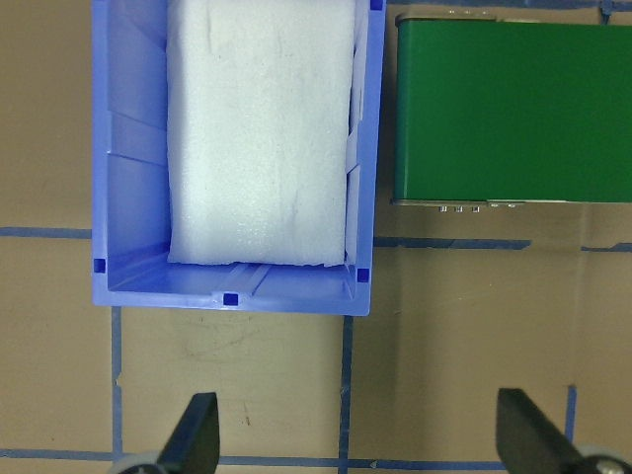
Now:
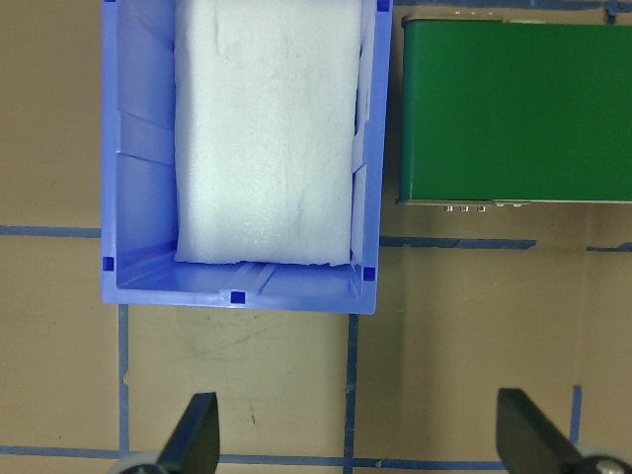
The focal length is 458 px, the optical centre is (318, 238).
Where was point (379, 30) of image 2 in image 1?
[372, 29]
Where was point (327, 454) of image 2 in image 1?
[322, 455]
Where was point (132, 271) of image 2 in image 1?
[124, 272]
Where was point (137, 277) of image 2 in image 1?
[129, 279]
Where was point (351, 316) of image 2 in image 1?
[345, 317]
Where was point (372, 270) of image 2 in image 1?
[366, 271]
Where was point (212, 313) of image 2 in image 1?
[206, 315]
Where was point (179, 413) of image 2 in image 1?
[172, 415]
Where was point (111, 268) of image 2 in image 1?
[102, 269]
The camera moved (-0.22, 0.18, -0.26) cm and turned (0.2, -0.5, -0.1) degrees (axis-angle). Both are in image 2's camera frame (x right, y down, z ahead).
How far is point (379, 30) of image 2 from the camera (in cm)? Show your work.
Same point in image 1: (372, 29)
Lens distortion: small
Without the rotation = (372, 29) rotated by (-0.2, 0.5, 0.1) degrees = (376, 31)
Parallax in x = 376 - 379 = -3 px, too small to triangulate
Estimated depth ≈ 31.8 cm
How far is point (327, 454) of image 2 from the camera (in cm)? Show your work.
Same point in image 1: (322, 455)
Lens distortion: small
Without the rotation = (322, 455) rotated by (-0.2, 0.5, 0.1) degrees = (326, 457)
Parallax in y = 457 - 454 = 3 px, too small to triangulate
Estimated depth ≈ 48.9 cm
